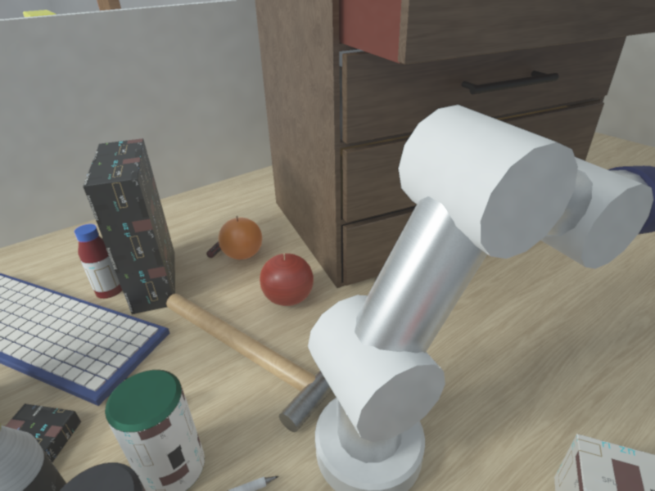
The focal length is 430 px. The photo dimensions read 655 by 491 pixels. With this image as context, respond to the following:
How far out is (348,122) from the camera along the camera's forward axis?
538 millimetres

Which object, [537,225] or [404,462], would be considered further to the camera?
[404,462]

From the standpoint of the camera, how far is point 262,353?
1.817ft

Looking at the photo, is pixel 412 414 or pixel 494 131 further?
pixel 412 414

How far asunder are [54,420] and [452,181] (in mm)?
496

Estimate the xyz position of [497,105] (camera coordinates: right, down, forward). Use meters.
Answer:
(0.244, -0.201, 0.620)

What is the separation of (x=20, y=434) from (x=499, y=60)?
2.206 feet

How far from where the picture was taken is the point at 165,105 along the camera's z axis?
2.903ft

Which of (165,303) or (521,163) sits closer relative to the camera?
(521,163)

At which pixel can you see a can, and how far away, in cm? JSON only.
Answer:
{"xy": [156, 430], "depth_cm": 37.3}

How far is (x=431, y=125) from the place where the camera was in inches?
12.87

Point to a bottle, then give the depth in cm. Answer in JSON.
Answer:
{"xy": [97, 262], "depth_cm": 65.1}

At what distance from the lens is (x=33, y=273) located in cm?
74.9

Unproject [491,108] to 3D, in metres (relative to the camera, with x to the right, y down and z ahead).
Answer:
(0.235, -0.197, 0.618)

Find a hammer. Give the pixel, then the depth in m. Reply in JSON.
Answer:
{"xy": [264, 359], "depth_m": 0.548}

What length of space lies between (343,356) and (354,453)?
0.414 feet

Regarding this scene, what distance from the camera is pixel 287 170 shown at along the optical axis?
2.597 feet

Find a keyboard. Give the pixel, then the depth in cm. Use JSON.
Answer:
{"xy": [70, 340], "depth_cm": 59.2}

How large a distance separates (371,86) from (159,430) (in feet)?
1.422

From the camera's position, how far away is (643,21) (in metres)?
0.485

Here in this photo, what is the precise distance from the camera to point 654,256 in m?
0.745
